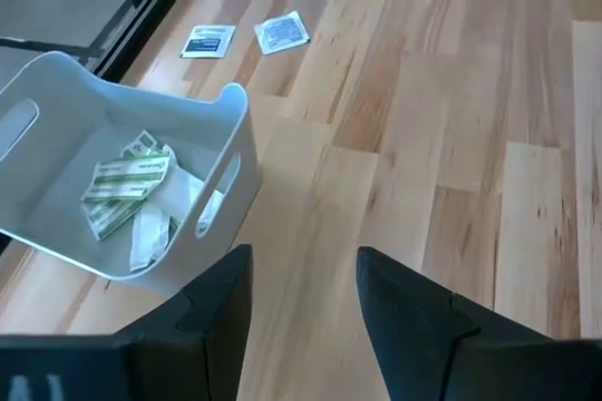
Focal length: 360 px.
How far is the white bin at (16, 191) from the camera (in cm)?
28.4
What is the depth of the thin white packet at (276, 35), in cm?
37.6
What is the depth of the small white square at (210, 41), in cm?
40.2
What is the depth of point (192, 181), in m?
0.28
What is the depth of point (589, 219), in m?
0.23
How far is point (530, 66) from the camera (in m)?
0.30
